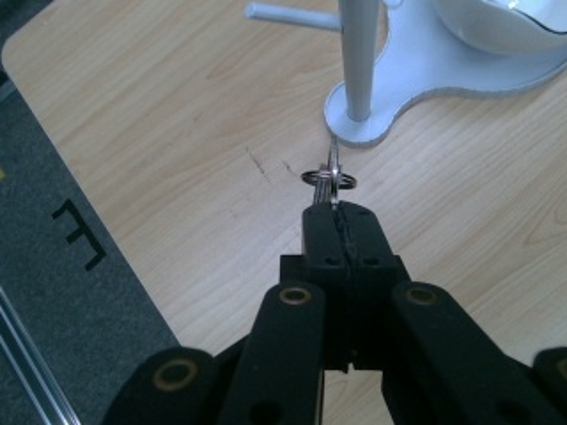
Query: Estimate how far from the lens the spot at pixel 231,110 is. (Unit: centimeters) Number only.
Result: 35.4
Query: Which is the far one, the spot at pixel 243,262 or the spot at pixel 123,310?
Result: spot at pixel 123,310
Query: How far from the spot at pixel 123,310 is the spot at pixel 231,110 in centimeters? Number only.
Result: 84.4
Query: distance from camera to the spot at pixel 394,135 in centimeters? Number only.
Result: 32.4
Query: Give me the range from the camera to the spot at pixel 390,61. (Unit: centimeters) Number only.
Result: 32.1
Query: Depth of the spot at pixel 316,25 from the viewer in centimeters? Number only.
Result: 19.6
Query: Can you tell how far the spot at pixel 22,378 is from the camera in centimeters? Number only.
Result: 105.8
